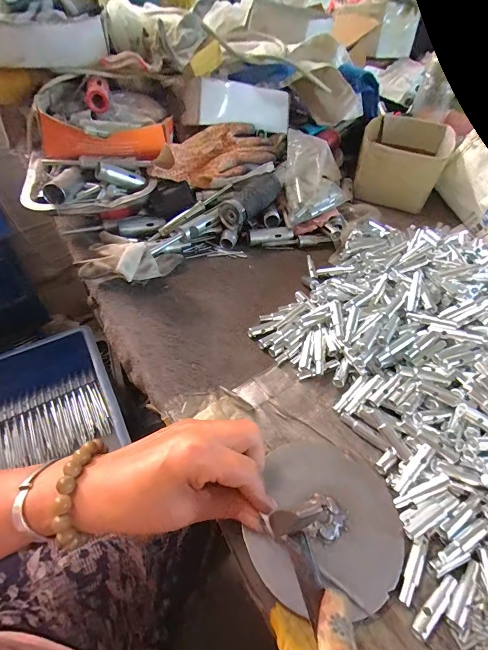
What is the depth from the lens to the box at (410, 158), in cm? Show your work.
Edges: (416, 118), (392, 209)
Actual size across the view ≈ 17.3 cm
Apparent size = √((416 − 392)² + (209 − 118)²) = 94 px
Focal length ≈ 340 px
Depth = focal length × actual size / apparent size = 340 × 17.3 / 94 = 62.6 cm
